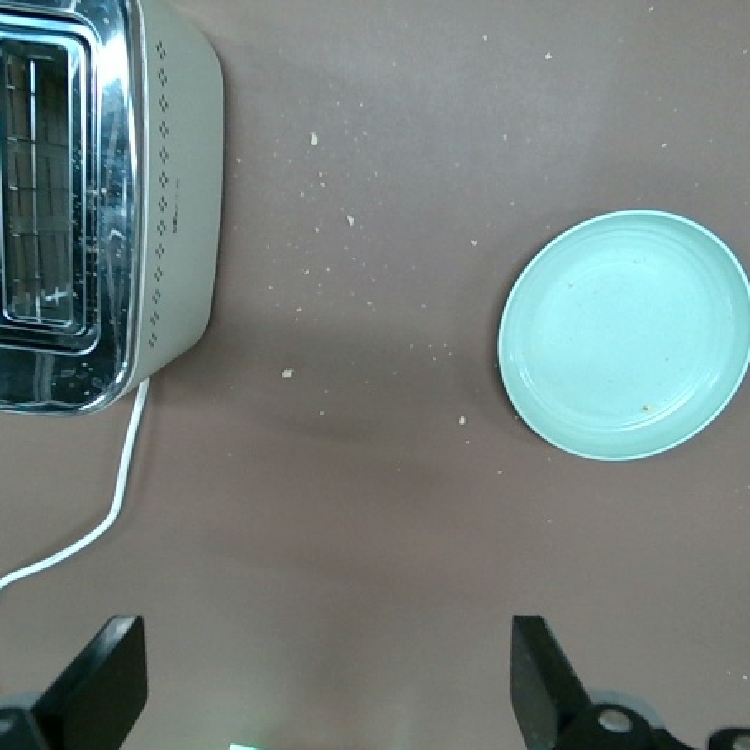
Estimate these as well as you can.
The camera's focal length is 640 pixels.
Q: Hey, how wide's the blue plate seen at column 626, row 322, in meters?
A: 0.198 meters, roughly.
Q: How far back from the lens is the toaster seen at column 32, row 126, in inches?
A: 13.2 inches from the camera.
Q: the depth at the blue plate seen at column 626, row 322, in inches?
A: About 20.0 inches.
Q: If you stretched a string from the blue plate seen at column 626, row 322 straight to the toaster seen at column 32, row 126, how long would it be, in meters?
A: My estimate is 0.429 meters.
